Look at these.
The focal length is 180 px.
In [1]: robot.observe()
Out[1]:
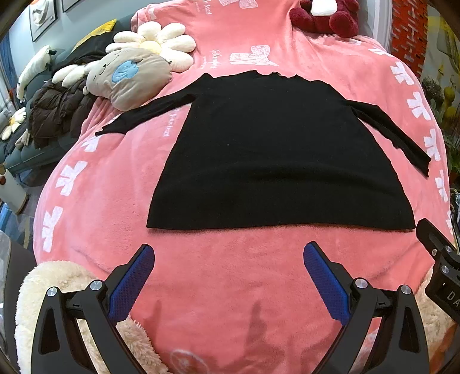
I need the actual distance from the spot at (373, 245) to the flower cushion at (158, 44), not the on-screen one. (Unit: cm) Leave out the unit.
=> 120.8
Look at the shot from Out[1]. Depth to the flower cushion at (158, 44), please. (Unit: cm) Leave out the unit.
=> 75.1
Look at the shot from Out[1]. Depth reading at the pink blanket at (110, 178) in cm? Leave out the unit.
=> 30.6
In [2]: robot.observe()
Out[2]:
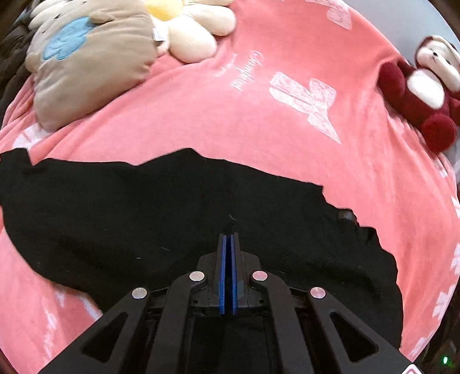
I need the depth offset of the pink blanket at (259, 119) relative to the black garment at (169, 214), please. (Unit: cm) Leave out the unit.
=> 16.4
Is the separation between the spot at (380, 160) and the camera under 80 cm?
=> Yes.
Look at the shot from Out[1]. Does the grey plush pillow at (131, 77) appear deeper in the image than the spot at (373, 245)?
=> Yes.
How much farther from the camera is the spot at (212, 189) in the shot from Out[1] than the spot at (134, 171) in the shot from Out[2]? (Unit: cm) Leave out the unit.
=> 7.9
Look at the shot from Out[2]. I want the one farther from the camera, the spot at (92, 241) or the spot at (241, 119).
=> spot at (241, 119)
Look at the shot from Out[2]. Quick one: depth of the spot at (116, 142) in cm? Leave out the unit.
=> 18.5
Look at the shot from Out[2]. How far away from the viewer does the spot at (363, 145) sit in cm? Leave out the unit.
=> 43.6
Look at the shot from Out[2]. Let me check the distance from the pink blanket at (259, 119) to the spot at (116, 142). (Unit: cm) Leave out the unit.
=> 22.5
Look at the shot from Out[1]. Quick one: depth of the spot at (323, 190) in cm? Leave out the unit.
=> 21.5
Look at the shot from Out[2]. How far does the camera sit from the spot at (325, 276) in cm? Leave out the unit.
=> 14.7
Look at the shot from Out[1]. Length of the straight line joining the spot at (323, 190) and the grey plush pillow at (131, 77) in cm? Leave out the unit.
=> 68.6
